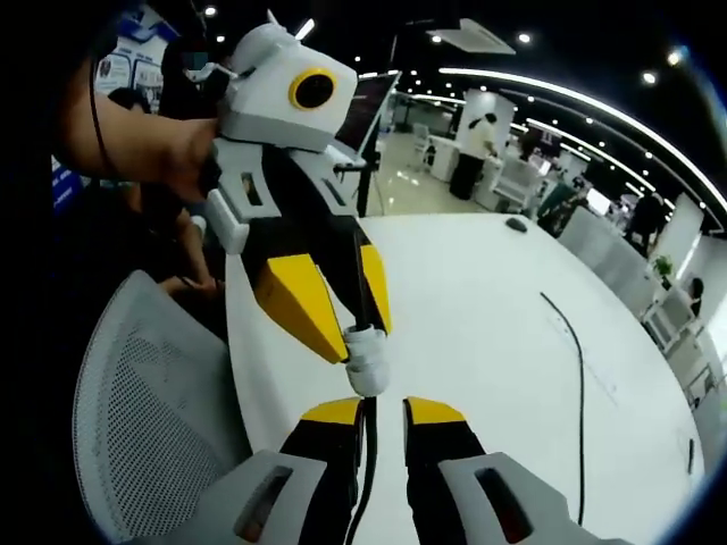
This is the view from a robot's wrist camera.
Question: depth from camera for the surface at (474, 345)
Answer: 35.1 cm.

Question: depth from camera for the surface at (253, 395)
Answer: 23.8 cm.

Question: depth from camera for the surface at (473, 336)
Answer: 36.6 cm.

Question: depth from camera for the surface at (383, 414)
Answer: 25.1 cm.

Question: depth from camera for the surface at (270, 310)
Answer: 9.5 cm.

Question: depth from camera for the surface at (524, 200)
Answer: 241.2 cm.

